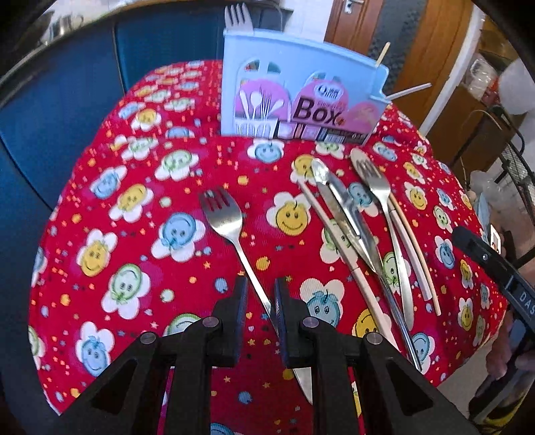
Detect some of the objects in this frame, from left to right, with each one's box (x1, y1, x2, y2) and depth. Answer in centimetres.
silver metal fork: [199, 188, 312, 404]; 14.5 cm
light blue plastic box: [221, 29, 390, 137]; 13.2 cm
silver table knife: [311, 159, 422, 371]; 16.0 cm
silver metal fork: [355, 160, 414, 330]; 17.1 cm

